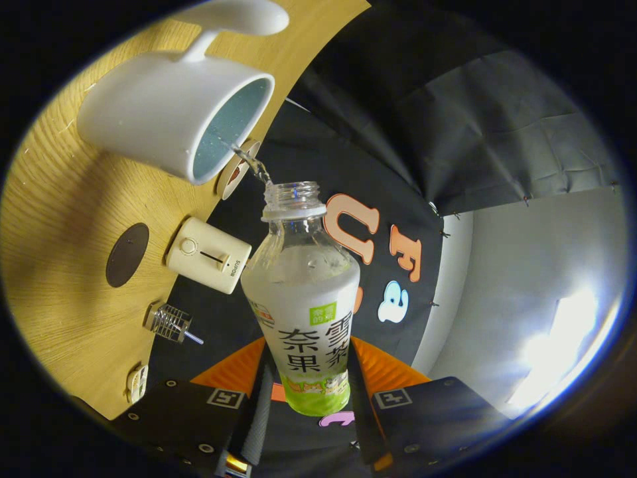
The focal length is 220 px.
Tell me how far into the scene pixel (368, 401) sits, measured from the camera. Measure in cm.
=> 6.4 cm
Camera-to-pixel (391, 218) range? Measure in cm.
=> 121.9 cm
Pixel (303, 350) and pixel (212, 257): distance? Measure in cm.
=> 35.0 cm
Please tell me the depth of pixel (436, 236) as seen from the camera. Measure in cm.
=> 160.5 cm
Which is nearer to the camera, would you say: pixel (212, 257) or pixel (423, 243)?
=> pixel (212, 257)
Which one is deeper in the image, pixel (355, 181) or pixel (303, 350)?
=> pixel (355, 181)
